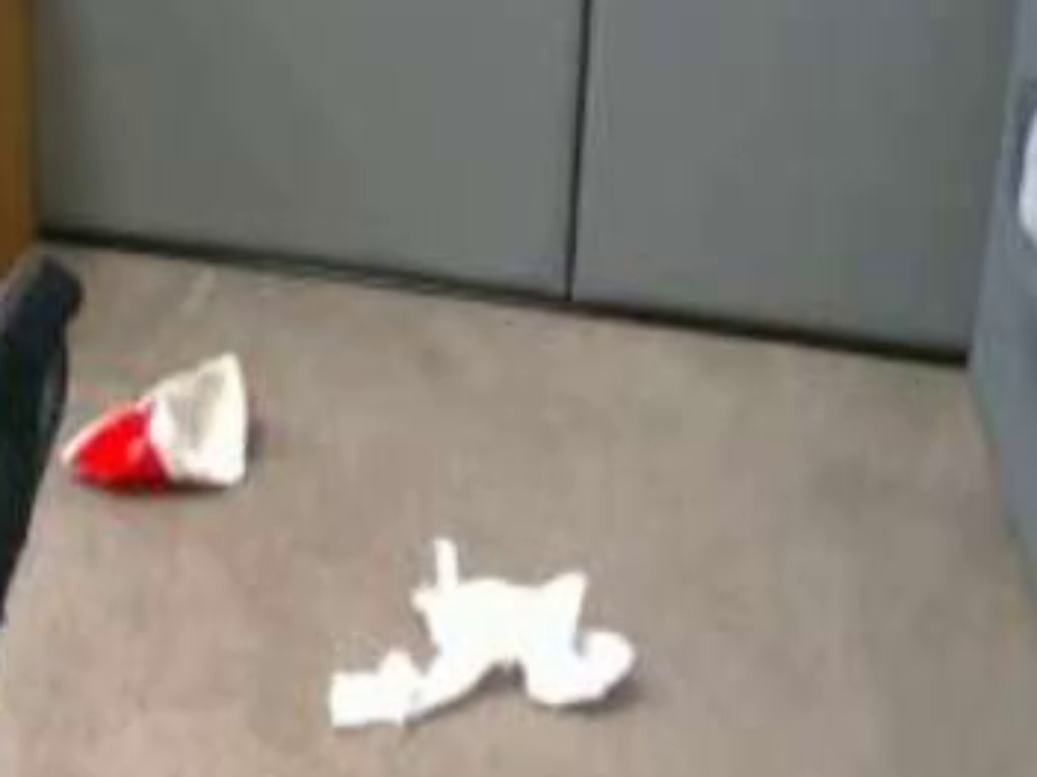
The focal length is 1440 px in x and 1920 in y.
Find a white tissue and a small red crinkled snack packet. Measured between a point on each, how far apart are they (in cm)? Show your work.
White tissue: pixel (491, 627), depth ≈ 99.6 cm
Small red crinkled snack packet: pixel (178, 435), depth ≈ 113.8 cm
Difference across the image ≈ 27.4 cm
Depth difference = 113.8 - 99.6 = 14.2 cm
Total distance = √(difference across the image² + depth difference²) = √(27.4² + 14.2²) = 30.9 cm
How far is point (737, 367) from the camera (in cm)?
143.1
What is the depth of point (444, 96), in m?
1.46
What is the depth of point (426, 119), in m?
1.47
